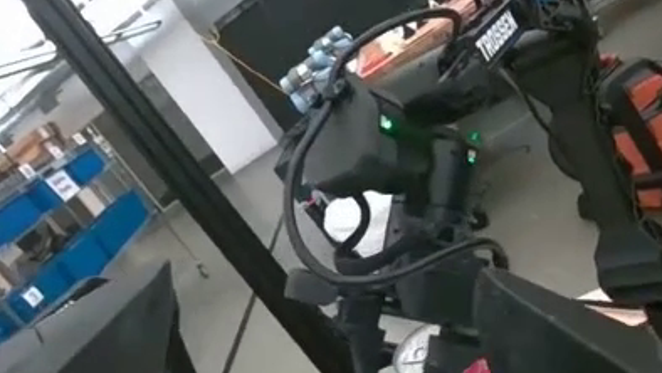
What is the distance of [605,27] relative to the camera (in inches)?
155.01

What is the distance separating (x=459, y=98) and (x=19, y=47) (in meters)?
4.727

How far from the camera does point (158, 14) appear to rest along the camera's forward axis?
16.339 feet

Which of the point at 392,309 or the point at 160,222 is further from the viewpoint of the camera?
the point at 160,222

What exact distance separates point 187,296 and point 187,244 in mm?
543

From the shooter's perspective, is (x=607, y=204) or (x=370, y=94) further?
(x=607, y=204)

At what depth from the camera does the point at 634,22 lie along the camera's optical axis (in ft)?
12.194

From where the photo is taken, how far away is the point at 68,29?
529 mm

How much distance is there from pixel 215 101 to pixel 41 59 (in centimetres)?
154.0

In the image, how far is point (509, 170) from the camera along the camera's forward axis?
315.4 cm

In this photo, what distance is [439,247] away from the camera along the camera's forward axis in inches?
14.78

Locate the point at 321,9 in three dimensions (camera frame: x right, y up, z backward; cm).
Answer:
(-9.1, 148.3, -458.3)

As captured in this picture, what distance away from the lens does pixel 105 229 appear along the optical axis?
4021 millimetres

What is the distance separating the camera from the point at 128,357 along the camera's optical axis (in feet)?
0.255

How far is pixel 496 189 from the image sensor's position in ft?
10.051

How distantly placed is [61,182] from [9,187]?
463 mm

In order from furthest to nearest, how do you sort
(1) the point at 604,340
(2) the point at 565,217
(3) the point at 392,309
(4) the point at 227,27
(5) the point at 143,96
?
(4) the point at 227,27, (2) the point at 565,217, (5) the point at 143,96, (3) the point at 392,309, (1) the point at 604,340

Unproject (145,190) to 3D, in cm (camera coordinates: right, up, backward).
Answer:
(-161.2, -3.6, -457.7)

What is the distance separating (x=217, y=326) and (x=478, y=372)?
3476 mm

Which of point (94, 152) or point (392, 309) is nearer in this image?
point (392, 309)

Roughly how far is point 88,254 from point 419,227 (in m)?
3.884

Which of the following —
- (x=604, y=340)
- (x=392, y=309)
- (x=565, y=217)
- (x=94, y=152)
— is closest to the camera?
(x=604, y=340)

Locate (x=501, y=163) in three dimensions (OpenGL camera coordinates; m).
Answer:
(0.982, 0.131, -3.287)
